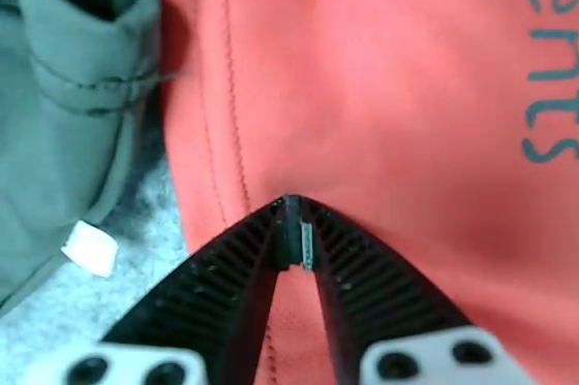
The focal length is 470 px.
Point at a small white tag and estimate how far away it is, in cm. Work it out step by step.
Position in the image: (91, 248)
Edges: (69, 236), (114, 262)
Size in pixels = √((114 - 69)² + (262 - 236)²) = 52 px
Physical size ≈ 1.3 cm
Distance = focal length × physical size / size in pixels = 470 × 1.3 / 52 = 11.8 cm
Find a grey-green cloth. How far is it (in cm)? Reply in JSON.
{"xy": [73, 87], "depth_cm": 8.2}
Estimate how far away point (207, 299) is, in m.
0.09
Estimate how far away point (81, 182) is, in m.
0.10
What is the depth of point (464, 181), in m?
0.12
